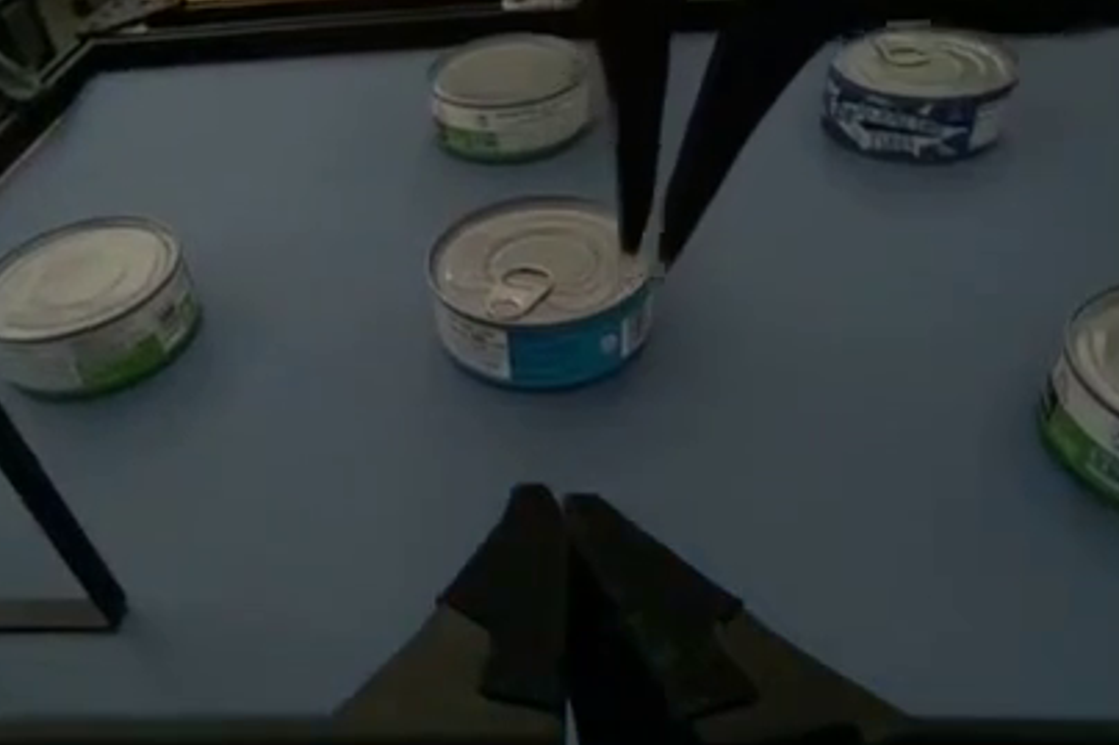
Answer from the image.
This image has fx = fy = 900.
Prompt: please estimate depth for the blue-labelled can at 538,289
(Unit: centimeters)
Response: 32.1

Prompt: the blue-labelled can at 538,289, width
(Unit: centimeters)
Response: 7.8

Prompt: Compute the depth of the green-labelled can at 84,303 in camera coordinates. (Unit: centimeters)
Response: 34.6

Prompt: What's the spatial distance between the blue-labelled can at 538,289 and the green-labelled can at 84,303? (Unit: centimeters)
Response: 17.6

